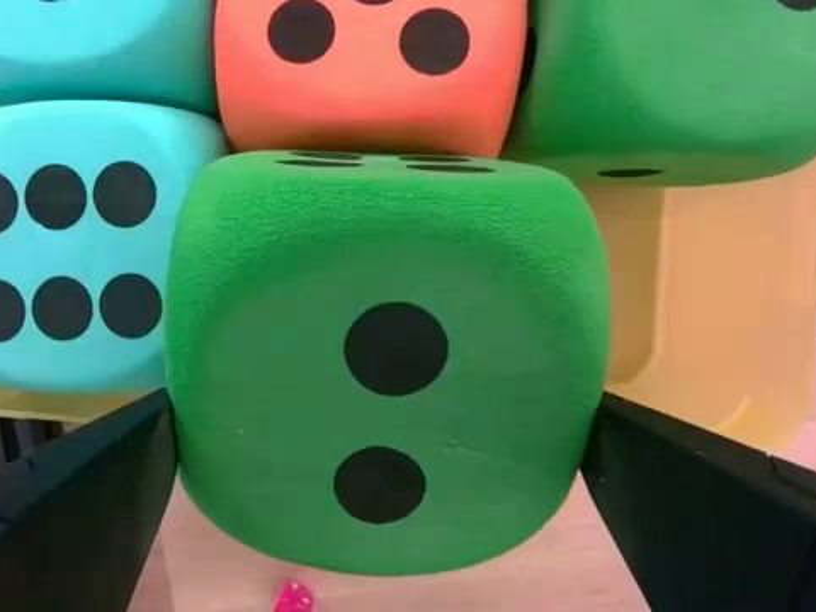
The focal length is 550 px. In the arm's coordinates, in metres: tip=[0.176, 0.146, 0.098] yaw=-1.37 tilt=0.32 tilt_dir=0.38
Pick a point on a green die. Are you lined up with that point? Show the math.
Green die: pixel (692, 92)
Going straight down, the gripper lands at: (380, 406)
Error right in the picture ≈ 0.072 m
Error up in the picture ≈ 0.068 m
Picture right, in the arm's axes = (cos(yaw), sin(yaw)) = (cos(-1.37), sin(-1.37)) = (0.199, -0.980)
Picture up, in the arm's axes = (-sin(yaw), cos(yaw)) = (0.980, 0.199)
Move = error right * picture right + error up * picture up = 0.072 * (0.199, -0.980) + 0.068 * (0.980, 0.199) = (0.081, -0.057) m
New position = tip + move = (0.176, 0.146) + (0.081, -0.057) = (0.257, 0.089) m
Distance to move = sqrt(0.081^2 + (-0.057)^2) = 0.099 m
Lined up (within 0.02 m)? 0.099 >= 0.02, so no
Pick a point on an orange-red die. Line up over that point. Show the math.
Orange-red die: pixel (352, 75)
Going straight down, the gripper lands at: (380, 406)
Error right in the picture ≈ -0.005 m
Error up in the picture ≈ 0.068 m
Picture right, in the arm's axes = (cos(yaw), sin(yaw)) = (cos(-1.37), sin(-1.37)) = (0.199, -0.980)
Picture up, in the arm's axes = (-sin(yaw), cos(yaw)) = (0.980, 0.199)
Move = error right * picture right + error up * picture up = -0.005 * (0.199, -0.980) + 0.068 * (0.980, 0.199) = (0.066, 0.018) m
New position = tip + move = (0.176, 0.146) + (0.066, 0.018) = (0.242, 0.164) m
Distance to move = sqrt(0.066^2 + 0.018^2) = 0.068 m
Lined up before moving (within 0.02 m)? 0.068 >= 0.02, so no
